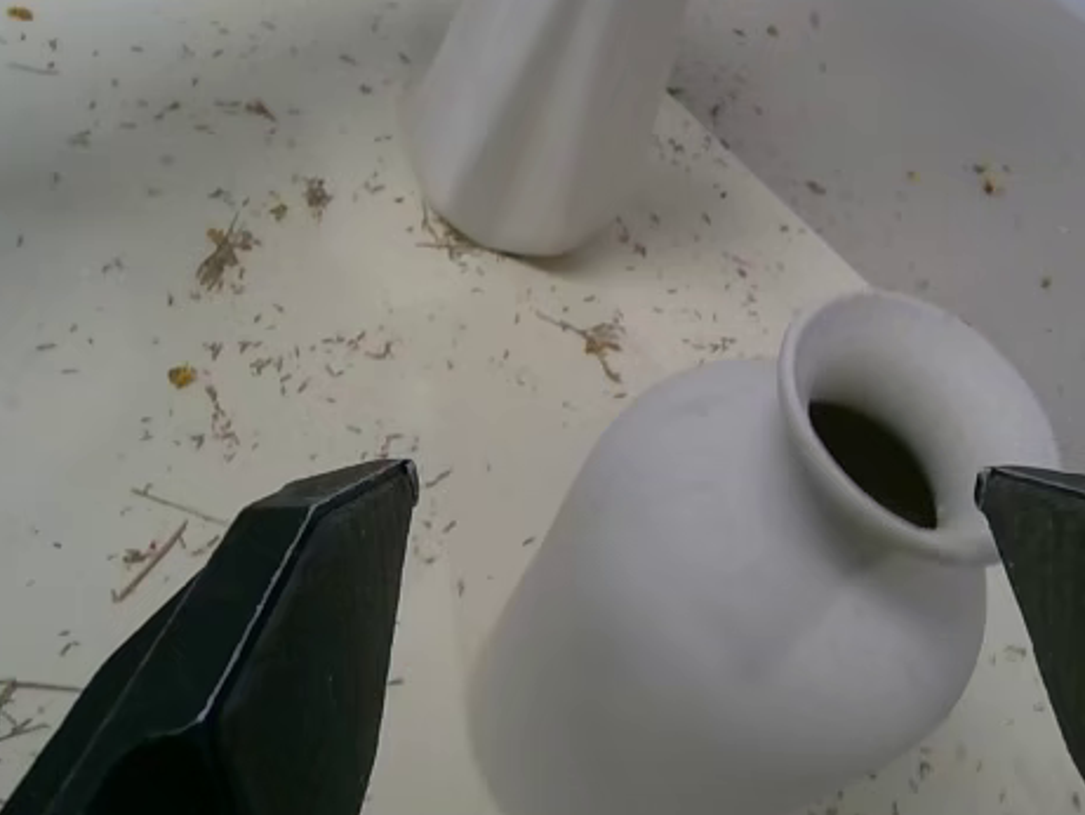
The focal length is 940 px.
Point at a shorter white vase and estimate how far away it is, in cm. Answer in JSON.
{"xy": [744, 615], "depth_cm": 13.1}
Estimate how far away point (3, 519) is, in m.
0.205
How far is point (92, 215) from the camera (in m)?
0.260
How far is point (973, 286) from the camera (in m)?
0.393
